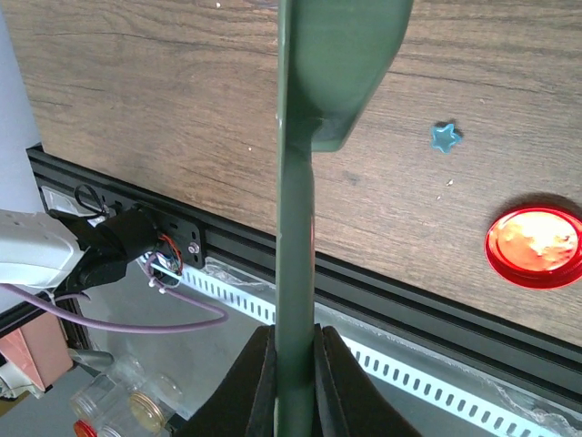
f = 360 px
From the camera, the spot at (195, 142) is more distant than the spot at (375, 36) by 319 mm.
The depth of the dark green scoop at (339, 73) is 83 mm.
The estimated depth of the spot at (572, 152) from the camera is 225 mm.
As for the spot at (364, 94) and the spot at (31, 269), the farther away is the spot at (31, 269).
